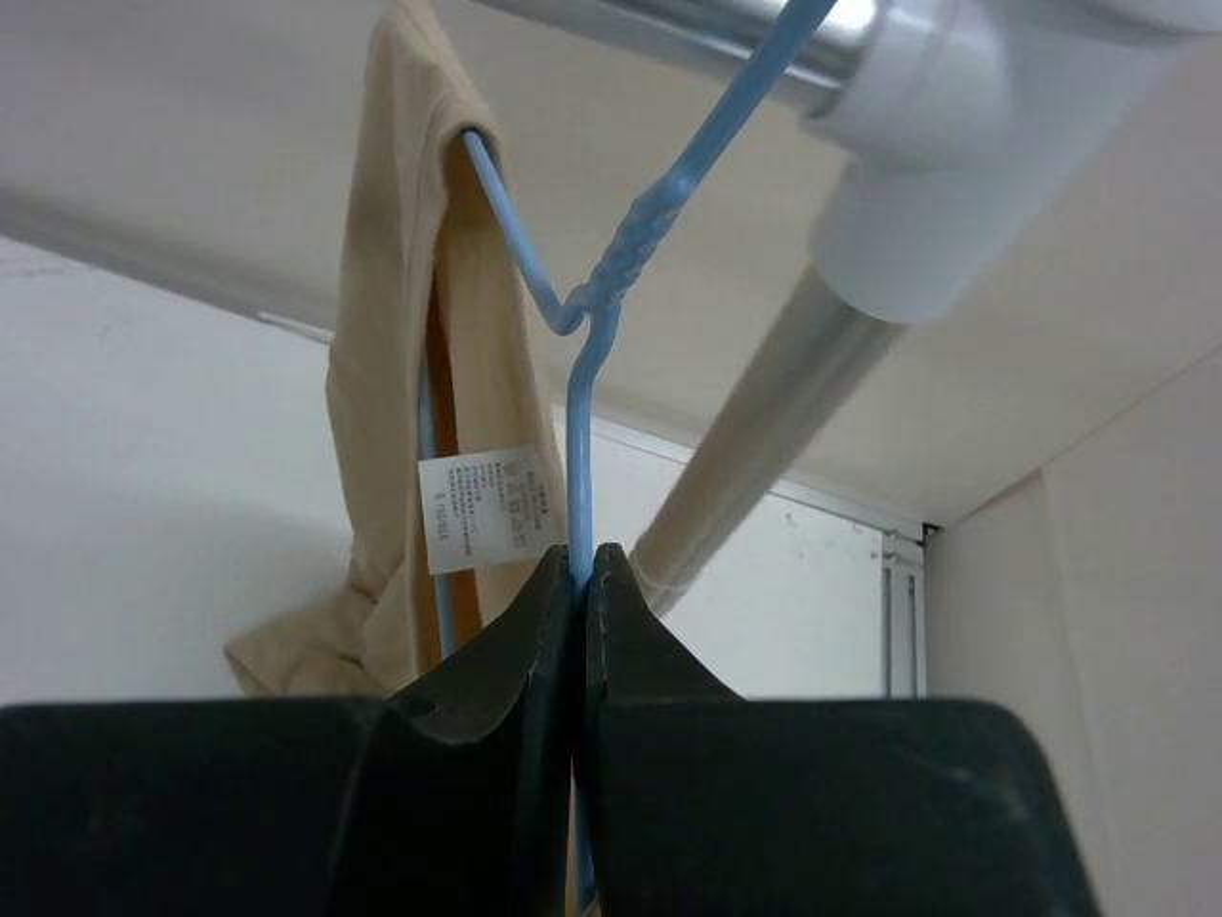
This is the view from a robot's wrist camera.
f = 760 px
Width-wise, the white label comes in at 3.2 centimeters.
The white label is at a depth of 18.4 centimeters.
